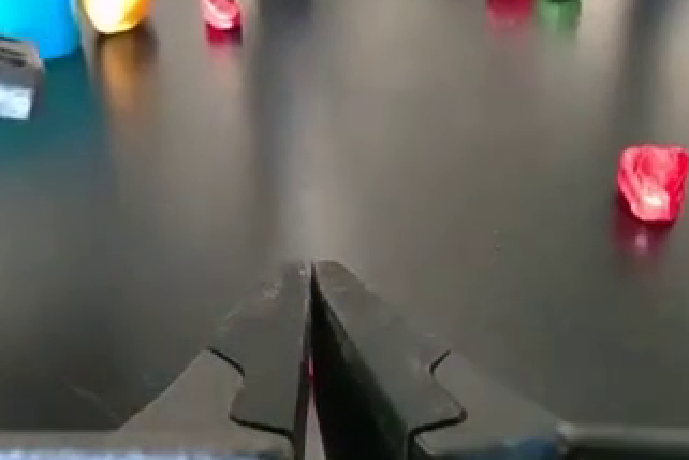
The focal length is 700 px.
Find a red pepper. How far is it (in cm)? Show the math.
Position in the image: (653, 168)
Edges: (654, 147), (654, 222)
Apparent span = 222 - 147 = 75 px
True span ≈ 3.3 cm
Distance = focal length × true span / apparent span = 700 × 3.3 / 75 = 30.8 cm
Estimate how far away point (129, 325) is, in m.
0.27
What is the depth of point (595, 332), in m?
0.25
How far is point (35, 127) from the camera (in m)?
0.40
